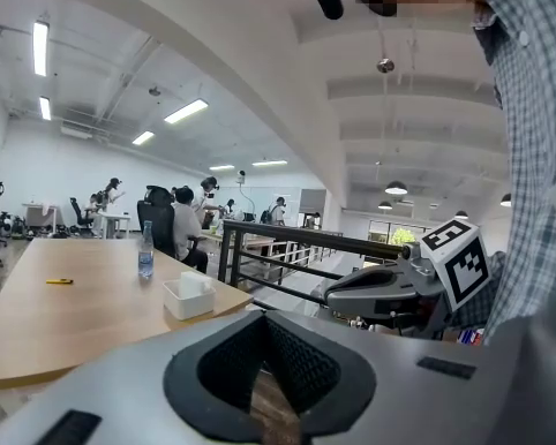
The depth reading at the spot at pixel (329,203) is 5.34 m.
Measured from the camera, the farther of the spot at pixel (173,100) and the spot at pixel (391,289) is the spot at pixel (173,100).
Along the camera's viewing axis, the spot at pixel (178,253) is 1.51 m out.
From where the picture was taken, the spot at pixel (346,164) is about 5.34 m away.
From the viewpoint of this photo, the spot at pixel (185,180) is 6.12 m away.
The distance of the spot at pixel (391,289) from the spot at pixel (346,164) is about 5.92 m.
